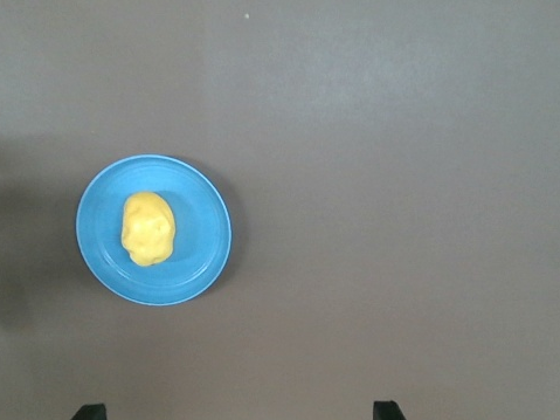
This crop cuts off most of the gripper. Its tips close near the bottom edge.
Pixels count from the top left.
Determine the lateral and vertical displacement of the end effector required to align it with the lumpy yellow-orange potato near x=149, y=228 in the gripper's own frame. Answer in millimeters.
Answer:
Left by 133mm / up by 35mm
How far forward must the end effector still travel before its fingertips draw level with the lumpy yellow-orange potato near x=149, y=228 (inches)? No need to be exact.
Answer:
Around 16in
